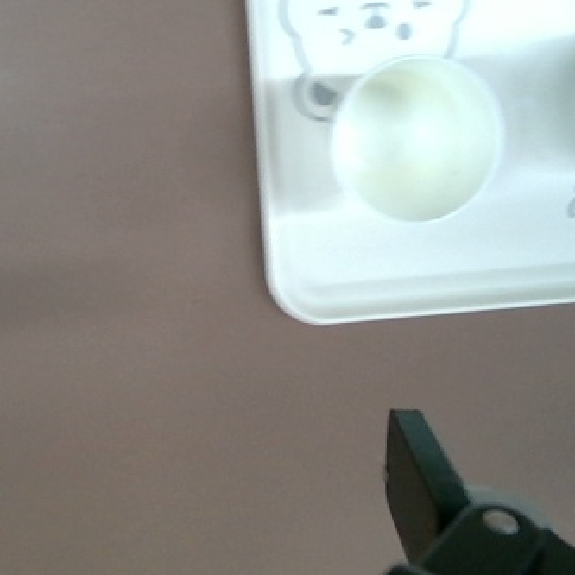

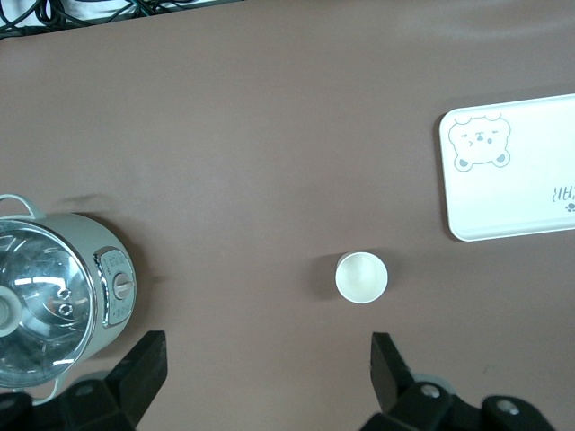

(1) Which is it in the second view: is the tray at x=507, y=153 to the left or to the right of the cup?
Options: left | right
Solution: right
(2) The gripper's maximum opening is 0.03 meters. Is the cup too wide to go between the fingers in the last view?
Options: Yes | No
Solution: Yes
